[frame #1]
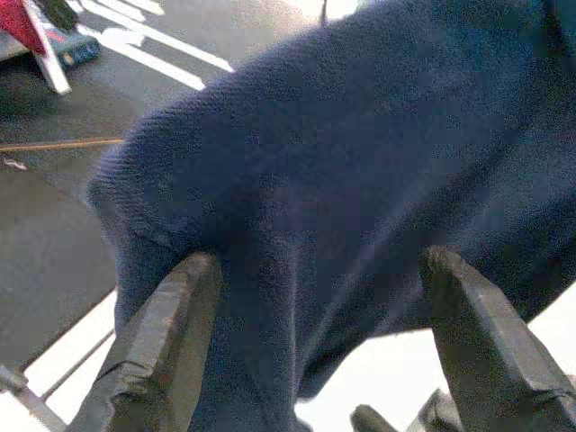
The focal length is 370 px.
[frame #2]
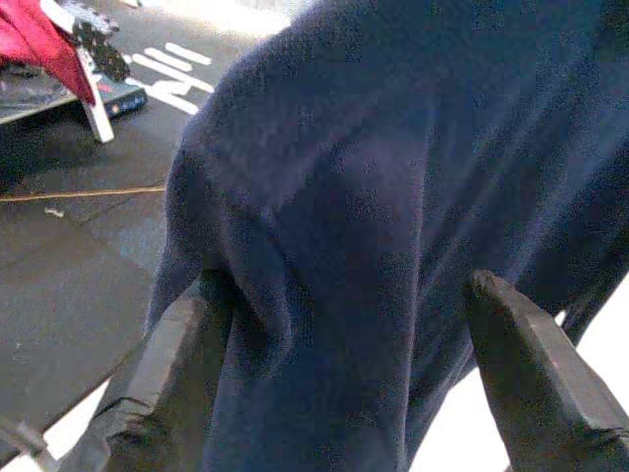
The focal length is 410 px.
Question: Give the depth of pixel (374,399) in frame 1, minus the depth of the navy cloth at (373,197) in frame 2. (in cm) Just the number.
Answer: 72

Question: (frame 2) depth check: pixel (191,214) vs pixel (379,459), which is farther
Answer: pixel (379,459)

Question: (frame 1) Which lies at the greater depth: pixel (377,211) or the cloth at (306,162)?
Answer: pixel (377,211)

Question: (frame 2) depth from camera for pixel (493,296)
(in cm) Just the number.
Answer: 9

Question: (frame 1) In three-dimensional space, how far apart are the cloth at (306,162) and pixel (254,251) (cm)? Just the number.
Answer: 3

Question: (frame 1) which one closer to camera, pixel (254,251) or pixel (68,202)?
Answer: pixel (254,251)

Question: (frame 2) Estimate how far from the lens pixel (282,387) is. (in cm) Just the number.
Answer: 11

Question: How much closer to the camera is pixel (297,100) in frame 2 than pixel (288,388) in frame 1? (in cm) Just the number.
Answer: 6

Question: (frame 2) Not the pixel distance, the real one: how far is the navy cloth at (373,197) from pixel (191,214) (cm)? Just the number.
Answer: 4

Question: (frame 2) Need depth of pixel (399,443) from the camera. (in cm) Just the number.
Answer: 12

